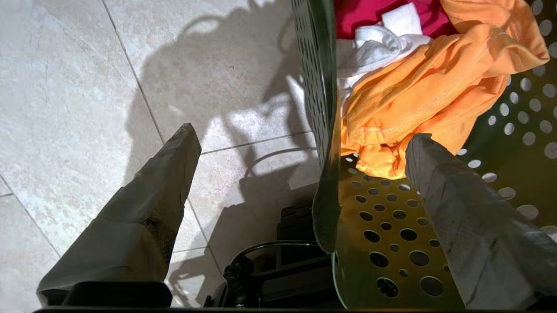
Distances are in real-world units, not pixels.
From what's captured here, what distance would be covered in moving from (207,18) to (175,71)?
9.6cm

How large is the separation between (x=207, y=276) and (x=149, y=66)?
44.3cm

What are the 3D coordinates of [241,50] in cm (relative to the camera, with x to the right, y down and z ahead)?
(-5.9, -16.9, 45.5)

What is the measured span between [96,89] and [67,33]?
86mm

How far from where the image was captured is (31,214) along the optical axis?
550mm

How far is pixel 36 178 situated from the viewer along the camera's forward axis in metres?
0.523

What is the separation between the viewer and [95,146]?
0.504 meters

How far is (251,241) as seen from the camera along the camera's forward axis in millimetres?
600

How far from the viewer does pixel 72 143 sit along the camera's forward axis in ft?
1.640

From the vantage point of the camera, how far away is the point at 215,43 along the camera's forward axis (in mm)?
450

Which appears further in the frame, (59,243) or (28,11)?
(59,243)

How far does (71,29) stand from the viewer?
0.434m

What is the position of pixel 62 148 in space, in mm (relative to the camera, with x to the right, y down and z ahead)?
(-382, -14, 503)

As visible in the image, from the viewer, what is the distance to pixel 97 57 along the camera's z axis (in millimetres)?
451

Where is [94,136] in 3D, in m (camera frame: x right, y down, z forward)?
(-0.322, -0.035, 0.498)

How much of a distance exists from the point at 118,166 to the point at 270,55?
0.336m

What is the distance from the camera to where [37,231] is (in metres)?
0.565

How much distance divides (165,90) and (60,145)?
218mm

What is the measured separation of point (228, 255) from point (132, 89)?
0.374m
